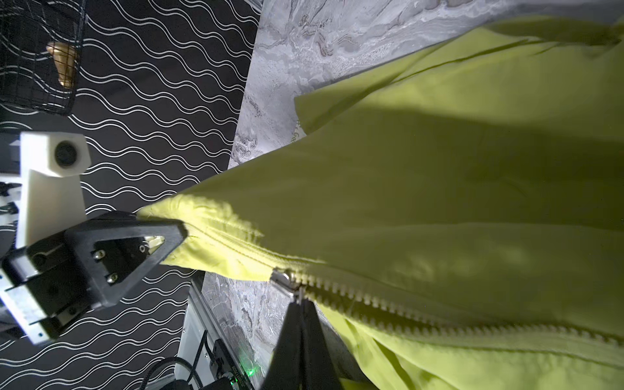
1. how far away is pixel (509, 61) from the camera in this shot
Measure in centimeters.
15.1
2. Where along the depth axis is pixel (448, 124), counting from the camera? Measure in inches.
7.1
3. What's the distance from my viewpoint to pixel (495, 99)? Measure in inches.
6.2
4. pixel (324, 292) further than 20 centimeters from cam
nope
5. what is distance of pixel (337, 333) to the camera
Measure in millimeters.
281
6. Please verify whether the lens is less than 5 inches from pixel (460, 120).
nope
